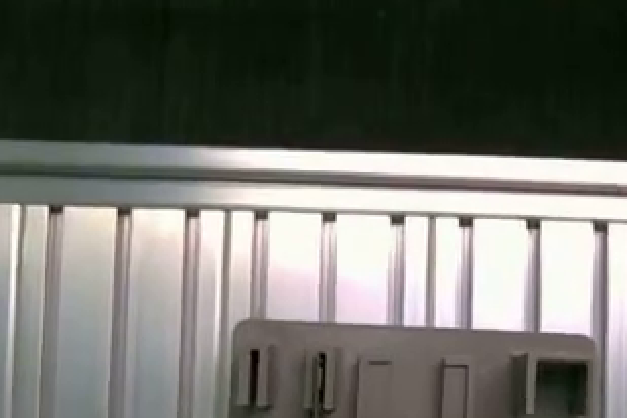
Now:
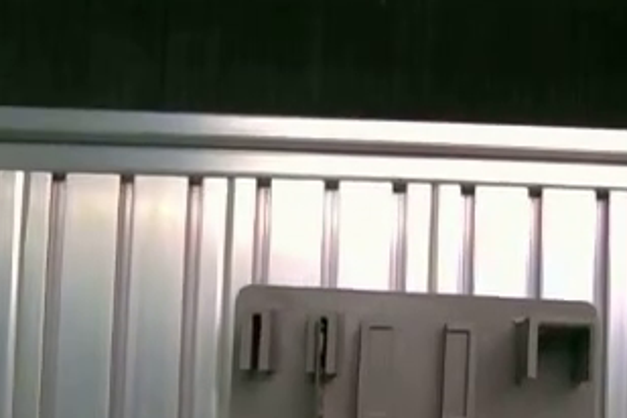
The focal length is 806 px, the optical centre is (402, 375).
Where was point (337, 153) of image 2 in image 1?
[335, 185]
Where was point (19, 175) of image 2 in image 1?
[15, 208]
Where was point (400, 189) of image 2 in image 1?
[398, 222]
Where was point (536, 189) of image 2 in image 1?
[534, 221]
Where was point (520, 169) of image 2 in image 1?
[518, 201]
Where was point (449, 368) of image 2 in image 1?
[447, 402]
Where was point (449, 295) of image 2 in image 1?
[447, 328]
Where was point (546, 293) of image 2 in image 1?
[545, 326]
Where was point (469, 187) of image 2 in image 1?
[467, 220]
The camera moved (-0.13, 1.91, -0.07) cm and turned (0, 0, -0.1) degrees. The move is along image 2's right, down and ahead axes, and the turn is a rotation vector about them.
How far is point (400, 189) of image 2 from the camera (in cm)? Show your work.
Match in image 1: (398, 222)
Lens distortion: small
Without the rotation = (398, 222) rotated by (0, 0, 0.1) degrees = (398, 222)
Parallax in y = 222 − 189 = 33 px
Pixels from centre = 222 − 375 = -153 px
Depth = (focal length × move down − pixels from centre × move ahead) ÷ parallax = (806 × 1.91 − (-153) × (-0.07)) ÷ 33 = (1539.46 − 10.71) ÷ 33 = 1528.75 ÷ 33 = 46.3 cm
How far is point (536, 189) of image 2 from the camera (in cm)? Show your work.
Match in image 1: (534, 221)
Lens distortion: small
Without the rotation = (534, 221) rotated by (0, 0, 0.1) degrees = (534, 221)
Parallax in y = 221 − 189 = 32 px
Pixels from centre = 221 − 375 = -154 px
Depth = (focal length × move down − pixels from centre × move ahead) ÷ parallax = (806 × 1.91 − (-154) × (-0.07)) ÷ 32 = (1539.46 − 10.78) ÷ 32 = 1528.68 ÷ 32 = 47.8 cm
